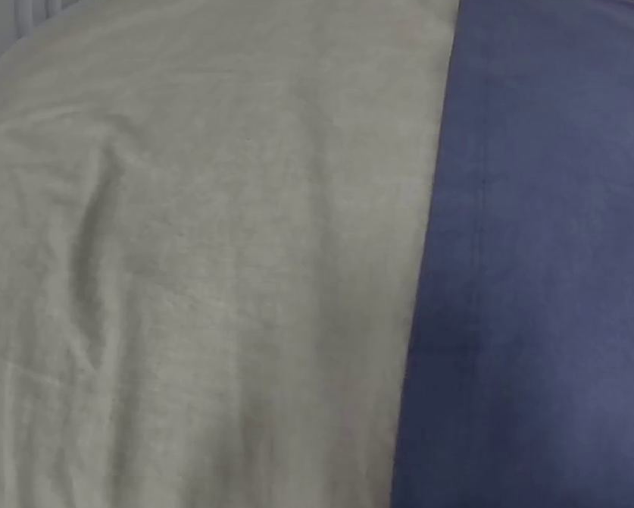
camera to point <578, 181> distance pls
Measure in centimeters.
17.4

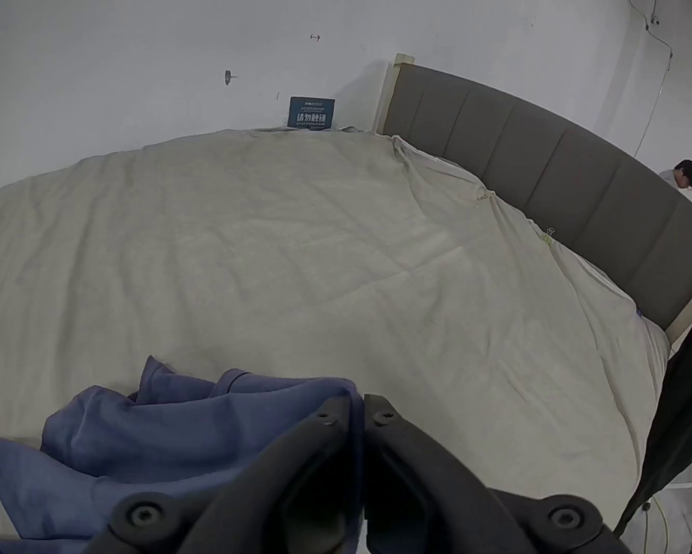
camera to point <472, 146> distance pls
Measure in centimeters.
69.7

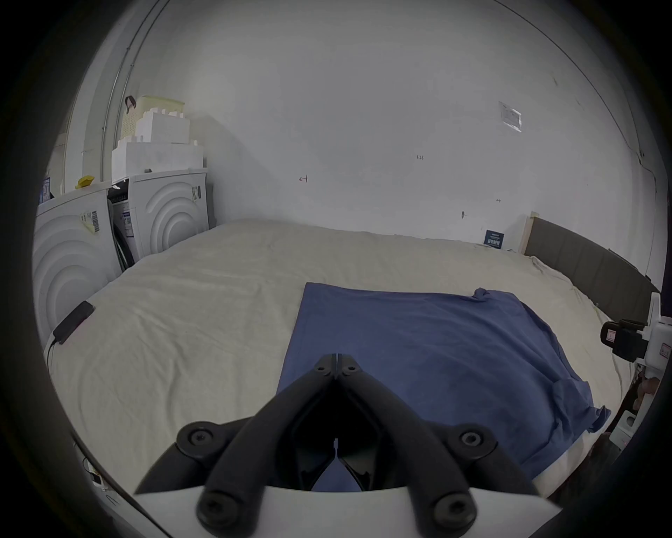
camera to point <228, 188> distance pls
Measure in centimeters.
108.5

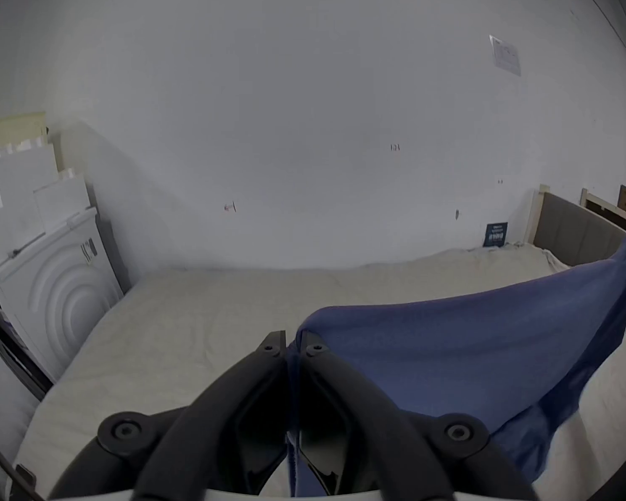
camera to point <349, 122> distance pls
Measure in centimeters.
76.5

